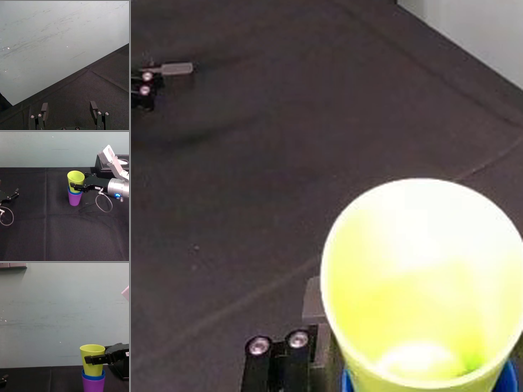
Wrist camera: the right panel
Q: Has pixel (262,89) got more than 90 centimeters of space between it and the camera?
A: no
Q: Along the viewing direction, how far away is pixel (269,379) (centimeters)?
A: Maybe 15.5 centimeters.
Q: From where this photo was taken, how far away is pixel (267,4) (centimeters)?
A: It's roughly 58.2 centimeters from the lens.
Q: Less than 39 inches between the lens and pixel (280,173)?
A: yes
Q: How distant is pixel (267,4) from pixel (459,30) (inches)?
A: Close to 17.9 inches.
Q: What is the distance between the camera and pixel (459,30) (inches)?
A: 36.3 inches.
